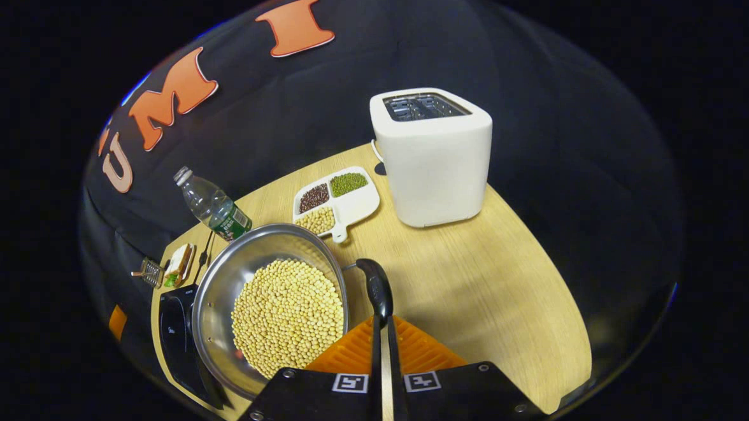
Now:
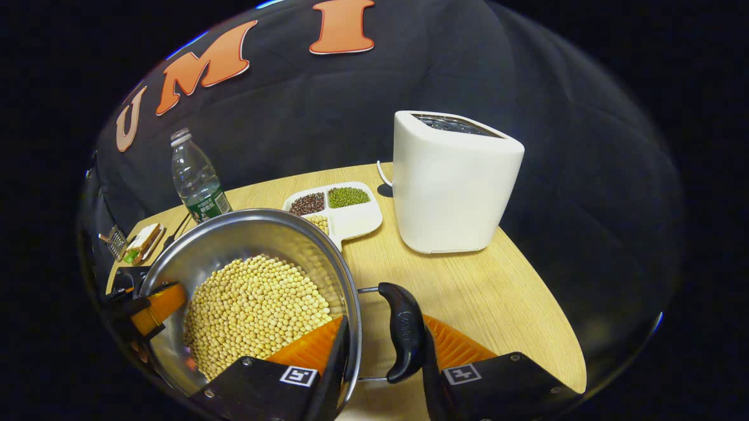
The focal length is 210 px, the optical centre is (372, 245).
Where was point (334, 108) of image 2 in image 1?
[316, 100]
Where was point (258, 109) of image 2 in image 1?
[245, 118]
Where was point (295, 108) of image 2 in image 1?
[280, 108]
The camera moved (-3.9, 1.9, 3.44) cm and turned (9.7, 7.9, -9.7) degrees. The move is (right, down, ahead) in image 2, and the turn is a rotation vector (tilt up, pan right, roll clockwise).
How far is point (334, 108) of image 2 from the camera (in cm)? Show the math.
Same point in image 1: (316, 100)
Lens distortion: too large to triangulate
Depth ≈ 42.4 cm
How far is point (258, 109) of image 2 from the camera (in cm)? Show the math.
Same point in image 1: (245, 118)
Lens distortion: too large to triangulate
Depth ≈ 37.8 cm
